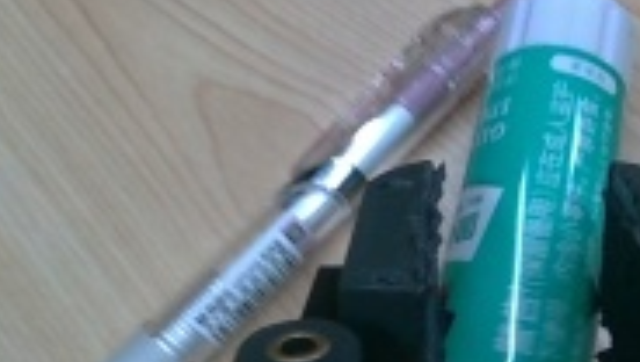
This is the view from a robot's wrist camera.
Identify the one closer to the camera: pixel (460, 259) or pixel (234, 123).
=> pixel (460, 259)
Depth of pixel (64, 74) from the viewer (inches)? Roughly is fine. Digits only.
=> 7
depth from camera for pixel (499, 193)
In inches, please. Roughly is fine. Digits only.
=> 4
What's the range from the camera to pixel (509, 346) (inches)? Roughly is fine. Digits only.
=> 4
Do you think pixel (551, 78) or pixel (43, 182) is closer to the camera?
=> pixel (551, 78)
